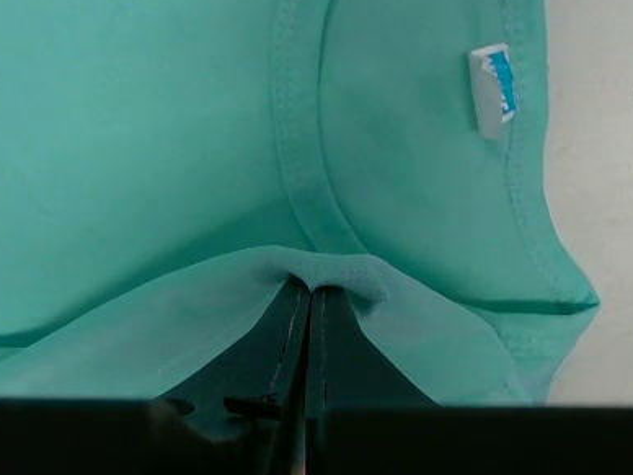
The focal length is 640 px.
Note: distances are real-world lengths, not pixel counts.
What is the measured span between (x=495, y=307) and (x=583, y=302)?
1.39 inches

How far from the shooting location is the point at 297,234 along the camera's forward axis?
22.4cm

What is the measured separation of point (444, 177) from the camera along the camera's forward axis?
218 mm

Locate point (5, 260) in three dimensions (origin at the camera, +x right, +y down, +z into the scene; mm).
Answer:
(-105, 8, 220)

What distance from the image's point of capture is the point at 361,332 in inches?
4.23

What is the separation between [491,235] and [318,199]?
0.065m

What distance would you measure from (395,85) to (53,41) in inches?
4.16

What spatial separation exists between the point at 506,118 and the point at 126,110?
0.122 meters

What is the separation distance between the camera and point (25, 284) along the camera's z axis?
0.224m

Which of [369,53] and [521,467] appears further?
[369,53]

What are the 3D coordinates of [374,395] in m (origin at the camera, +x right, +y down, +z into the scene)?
(0.007, 0.020, 0.081)

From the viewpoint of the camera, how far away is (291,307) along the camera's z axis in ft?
0.396

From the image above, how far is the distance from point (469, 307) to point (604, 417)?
207mm

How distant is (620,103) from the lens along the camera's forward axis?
0.212 meters

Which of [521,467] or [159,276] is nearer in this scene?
[521,467]

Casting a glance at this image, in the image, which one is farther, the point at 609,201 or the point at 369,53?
the point at 609,201

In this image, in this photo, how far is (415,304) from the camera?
0.707 ft

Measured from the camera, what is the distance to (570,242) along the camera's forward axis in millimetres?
233

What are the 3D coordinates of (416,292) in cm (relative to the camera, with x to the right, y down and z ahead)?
(3.4, 1.9, 21.8)

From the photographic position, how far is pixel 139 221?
0.217 meters

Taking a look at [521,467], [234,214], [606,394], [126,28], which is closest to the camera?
[521,467]

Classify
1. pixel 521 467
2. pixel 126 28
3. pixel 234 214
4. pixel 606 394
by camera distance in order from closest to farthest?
pixel 521 467
pixel 126 28
pixel 234 214
pixel 606 394

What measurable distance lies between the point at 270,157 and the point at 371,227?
1.70 inches
